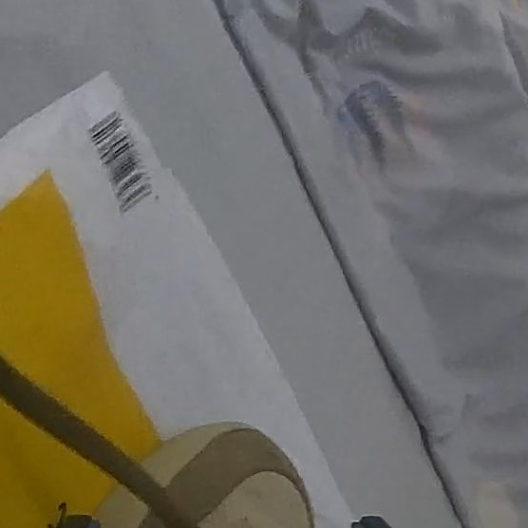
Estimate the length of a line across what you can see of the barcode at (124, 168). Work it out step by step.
Physical size ≈ 3.3 cm
Opposite edges: (104, 118), (138, 203)
Size in the image = √((138 - 104)² + (203 - 118)²) = 92 px
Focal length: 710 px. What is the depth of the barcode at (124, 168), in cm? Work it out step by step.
Depth = focal length × physical size / size in the image = 710 × 3.3 / 92 = 25.5 cm
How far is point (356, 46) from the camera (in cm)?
62.1
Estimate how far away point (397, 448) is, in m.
0.549
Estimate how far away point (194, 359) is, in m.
0.261
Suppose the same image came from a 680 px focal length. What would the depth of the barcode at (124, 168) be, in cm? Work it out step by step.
Depth = focal length × physical size / size in the image = 680 × 3.3 / 92 = 24.4 cm
